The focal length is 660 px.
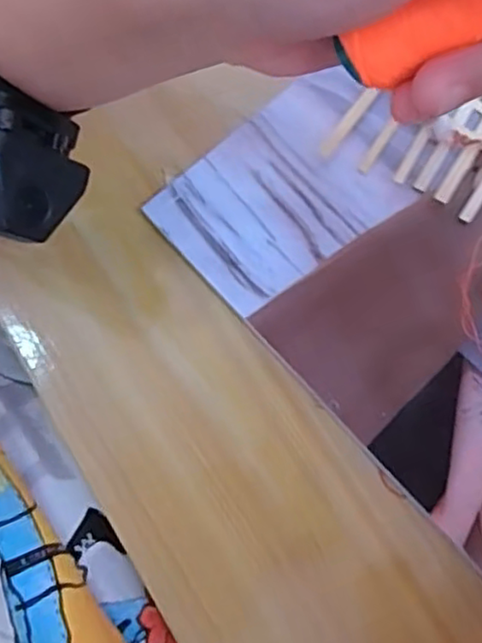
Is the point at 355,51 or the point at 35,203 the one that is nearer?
the point at 355,51

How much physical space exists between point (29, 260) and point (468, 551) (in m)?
0.226

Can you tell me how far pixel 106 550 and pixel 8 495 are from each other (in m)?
0.060

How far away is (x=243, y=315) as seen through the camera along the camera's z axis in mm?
285

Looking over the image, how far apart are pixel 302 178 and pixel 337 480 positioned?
0.132 m

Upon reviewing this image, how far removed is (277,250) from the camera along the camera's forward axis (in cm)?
29.3

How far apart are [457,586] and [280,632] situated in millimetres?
71

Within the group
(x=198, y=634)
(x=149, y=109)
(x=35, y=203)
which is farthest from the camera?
(x=149, y=109)

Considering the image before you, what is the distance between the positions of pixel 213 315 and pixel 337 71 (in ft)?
0.427

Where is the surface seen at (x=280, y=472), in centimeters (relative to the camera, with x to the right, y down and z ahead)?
(1.8, 6.0, 28.2)

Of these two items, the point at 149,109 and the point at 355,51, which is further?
the point at 149,109

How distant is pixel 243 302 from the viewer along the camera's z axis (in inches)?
11.26

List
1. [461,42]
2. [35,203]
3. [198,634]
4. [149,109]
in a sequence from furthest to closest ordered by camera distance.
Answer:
[149,109], [198,634], [35,203], [461,42]

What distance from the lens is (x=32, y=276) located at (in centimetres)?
31.4

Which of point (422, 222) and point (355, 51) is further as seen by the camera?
point (422, 222)

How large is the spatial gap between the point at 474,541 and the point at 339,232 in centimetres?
13.9

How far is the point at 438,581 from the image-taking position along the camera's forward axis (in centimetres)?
26.1

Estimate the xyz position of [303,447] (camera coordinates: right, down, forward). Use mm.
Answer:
(28, 50, 281)

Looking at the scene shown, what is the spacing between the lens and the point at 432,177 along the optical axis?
29.2 centimetres

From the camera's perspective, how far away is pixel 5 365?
1.079ft

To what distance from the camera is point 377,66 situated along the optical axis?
0.519 feet

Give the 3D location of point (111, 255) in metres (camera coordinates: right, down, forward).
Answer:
(-0.057, -0.032, 0.308)

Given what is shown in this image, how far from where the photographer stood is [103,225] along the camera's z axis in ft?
1.008
